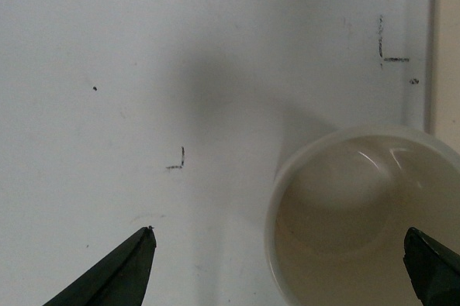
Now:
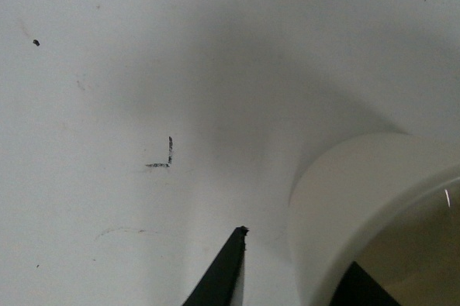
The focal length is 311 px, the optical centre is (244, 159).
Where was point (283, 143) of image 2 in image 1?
[261, 147]
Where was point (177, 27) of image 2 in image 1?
[186, 74]
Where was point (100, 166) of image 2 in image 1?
[134, 169]
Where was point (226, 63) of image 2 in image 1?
[219, 96]
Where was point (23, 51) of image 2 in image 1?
[86, 94]
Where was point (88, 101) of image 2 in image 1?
[127, 125]
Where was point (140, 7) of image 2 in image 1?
[161, 63]
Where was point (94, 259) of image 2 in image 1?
hidden
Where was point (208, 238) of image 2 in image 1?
[210, 219]
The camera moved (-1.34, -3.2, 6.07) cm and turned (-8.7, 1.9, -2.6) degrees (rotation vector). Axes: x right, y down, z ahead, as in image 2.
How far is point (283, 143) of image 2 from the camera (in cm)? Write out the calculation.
In image 1: (261, 147)
Lens distortion: small
Without the rotation = (261, 147) rotated by (8.7, -1.9, 2.6) degrees = (252, 100)
Parallax in y = 100 - 143 = -43 px
Pixels from centre = 100 - 159 = -59 px
Depth = (focal length * move down - pixels from centre * move ahead) / parallax = (311 * (-3.2) - (-59) * 6.07) / (-43) = (-995.2 - (-358.13)) / (-43) = -637.07 / (-43) = 14.8 cm
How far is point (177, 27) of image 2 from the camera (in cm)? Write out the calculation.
In image 1: (186, 74)
Lens distortion: small
Without the rotation = (186, 74) rotated by (8.7, -1.9, 2.6) degrees = (177, 17)
Parallax in y = 17 - 27 = -10 px
Pixels from centre = 17 - 159 = -142 px
Depth = (focal length * move down - pixels from centre * move ahead) / parallax = (311 * (-3.2) - (-142) * 6.07) / (-10) = (-995.2 - (-861.94)) / (-10) = -133.26 / (-10) = 13.3 cm
